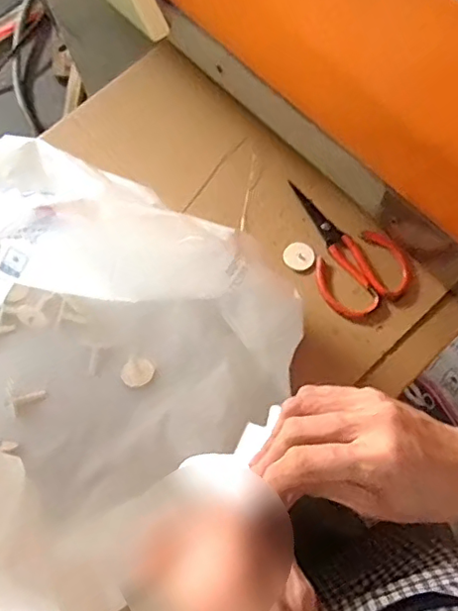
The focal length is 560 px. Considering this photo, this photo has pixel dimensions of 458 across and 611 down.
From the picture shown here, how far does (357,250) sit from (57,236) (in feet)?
1.129

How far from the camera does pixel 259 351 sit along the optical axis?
61.3cm

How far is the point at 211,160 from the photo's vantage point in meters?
0.720

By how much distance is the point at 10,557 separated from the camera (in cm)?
42.7

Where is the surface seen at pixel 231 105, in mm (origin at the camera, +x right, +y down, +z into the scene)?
(5, -246, 713)

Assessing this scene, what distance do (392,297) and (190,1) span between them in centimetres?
38.5

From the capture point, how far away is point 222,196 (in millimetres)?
708

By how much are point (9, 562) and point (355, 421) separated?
0.304 m

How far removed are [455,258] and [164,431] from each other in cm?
39.1

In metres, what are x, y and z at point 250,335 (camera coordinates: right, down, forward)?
(0.024, 0.034, 0.617)

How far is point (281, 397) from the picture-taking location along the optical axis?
23.36 inches

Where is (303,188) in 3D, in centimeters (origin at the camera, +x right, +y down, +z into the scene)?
(9.5, -14.5, 70.4)

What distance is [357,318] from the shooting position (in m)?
0.647

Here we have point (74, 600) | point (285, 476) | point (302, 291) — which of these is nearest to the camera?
point (285, 476)

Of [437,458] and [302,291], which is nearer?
[437,458]

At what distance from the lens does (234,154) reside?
713 mm

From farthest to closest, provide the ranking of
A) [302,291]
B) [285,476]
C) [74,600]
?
[302,291], [74,600], [285,476]

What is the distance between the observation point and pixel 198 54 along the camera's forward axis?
69.9cm

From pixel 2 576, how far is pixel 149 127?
1.734 feet

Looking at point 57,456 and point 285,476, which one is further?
point 57,456

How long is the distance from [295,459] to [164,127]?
1.818 feet

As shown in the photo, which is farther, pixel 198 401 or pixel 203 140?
pixel 203 140

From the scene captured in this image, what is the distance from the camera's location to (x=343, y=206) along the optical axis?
0.695 m
